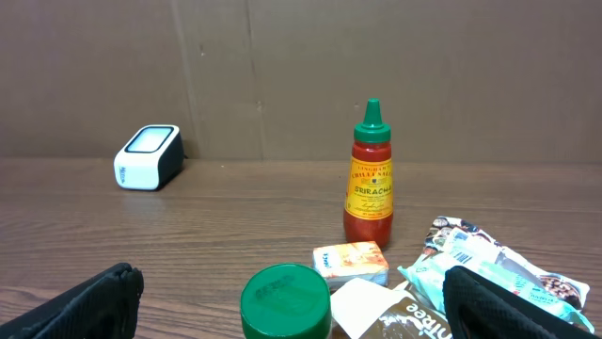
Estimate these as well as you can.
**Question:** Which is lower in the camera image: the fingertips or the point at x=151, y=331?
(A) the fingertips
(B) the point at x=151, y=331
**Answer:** B

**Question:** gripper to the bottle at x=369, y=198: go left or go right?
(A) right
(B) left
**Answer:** A

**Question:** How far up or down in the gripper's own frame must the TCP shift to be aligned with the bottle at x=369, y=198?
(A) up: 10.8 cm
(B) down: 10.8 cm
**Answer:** B

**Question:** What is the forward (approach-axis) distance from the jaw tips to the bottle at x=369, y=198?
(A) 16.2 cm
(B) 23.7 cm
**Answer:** B

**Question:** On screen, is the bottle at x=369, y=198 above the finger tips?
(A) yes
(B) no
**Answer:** A

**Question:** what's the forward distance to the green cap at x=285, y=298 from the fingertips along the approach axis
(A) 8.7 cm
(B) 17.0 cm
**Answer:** A

